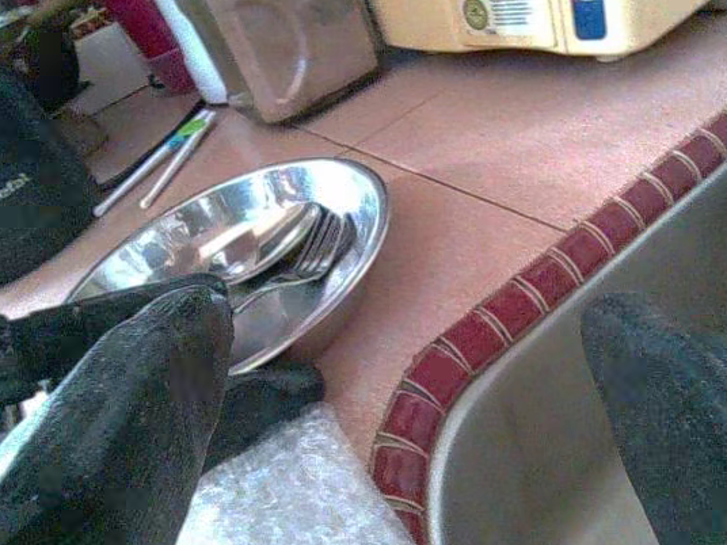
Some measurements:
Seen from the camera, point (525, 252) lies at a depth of 22.2 cm.
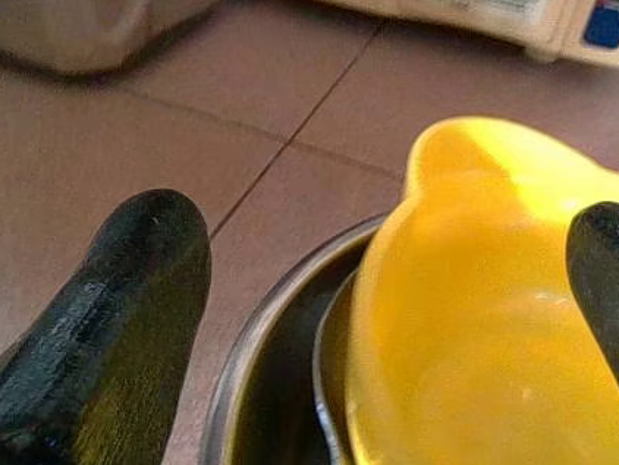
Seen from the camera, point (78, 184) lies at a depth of 21.6 cm.
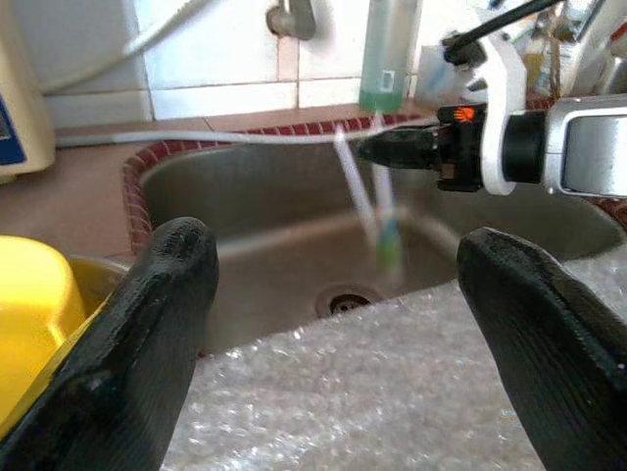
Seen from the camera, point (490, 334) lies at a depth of 8.8 cm.
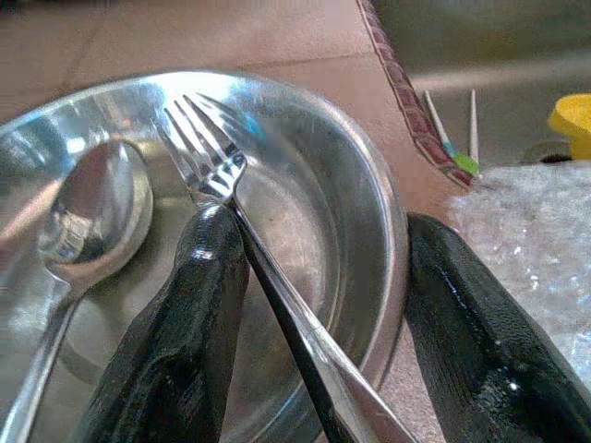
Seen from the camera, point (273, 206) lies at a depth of 14.8 cm.
